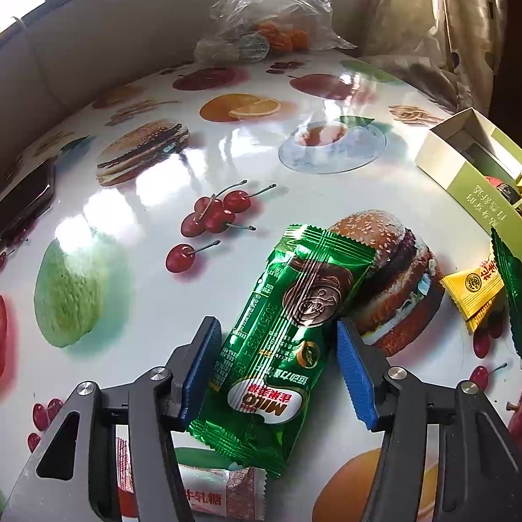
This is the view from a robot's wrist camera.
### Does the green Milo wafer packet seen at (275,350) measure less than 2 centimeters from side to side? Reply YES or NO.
NO

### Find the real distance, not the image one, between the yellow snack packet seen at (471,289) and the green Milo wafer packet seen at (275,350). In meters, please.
0.120 meters

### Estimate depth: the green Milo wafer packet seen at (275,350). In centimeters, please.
10.0 centimeters

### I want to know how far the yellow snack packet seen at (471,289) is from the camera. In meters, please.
0.121 meters

